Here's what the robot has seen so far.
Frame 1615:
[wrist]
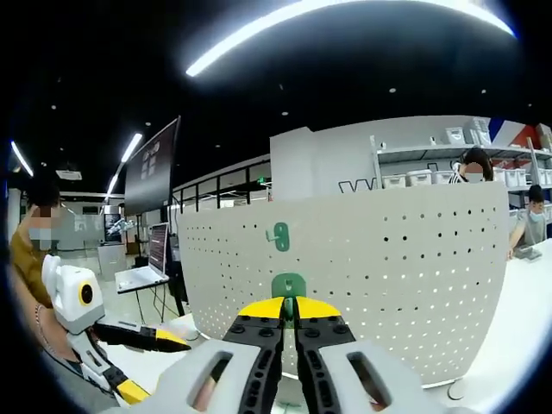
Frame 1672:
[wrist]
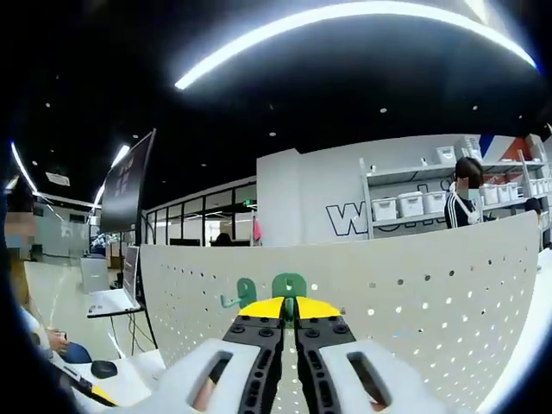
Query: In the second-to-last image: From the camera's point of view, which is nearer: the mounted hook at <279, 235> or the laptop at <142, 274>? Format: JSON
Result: {"result": "mounted hook"}
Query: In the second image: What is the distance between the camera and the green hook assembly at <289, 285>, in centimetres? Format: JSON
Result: {"result_cm": 12.4}
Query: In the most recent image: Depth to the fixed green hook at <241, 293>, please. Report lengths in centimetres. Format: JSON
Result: {"result_cm": 18.7}
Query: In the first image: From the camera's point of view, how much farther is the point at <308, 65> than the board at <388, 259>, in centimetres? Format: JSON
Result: {"result_cm": 136.5}
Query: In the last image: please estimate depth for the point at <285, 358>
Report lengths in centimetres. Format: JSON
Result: {"result_cm": 15.6}
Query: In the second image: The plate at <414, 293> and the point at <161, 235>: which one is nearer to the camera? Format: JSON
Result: {"result": "plate at <414, 293>"}
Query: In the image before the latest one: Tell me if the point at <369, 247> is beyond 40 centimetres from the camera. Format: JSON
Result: {"result": false}
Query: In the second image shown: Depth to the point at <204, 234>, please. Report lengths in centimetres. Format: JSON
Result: {"result_cm": 422.8}
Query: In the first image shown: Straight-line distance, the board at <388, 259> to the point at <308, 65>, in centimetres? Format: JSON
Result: {"result_cm": 220.3}
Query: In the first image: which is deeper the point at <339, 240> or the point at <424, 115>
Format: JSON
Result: {"result": "point at <424, 115>"}
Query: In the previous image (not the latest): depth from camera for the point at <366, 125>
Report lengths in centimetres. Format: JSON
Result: {"result_cm": 245.6}
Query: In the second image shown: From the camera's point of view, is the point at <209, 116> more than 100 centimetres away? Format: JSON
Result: {"result": true}
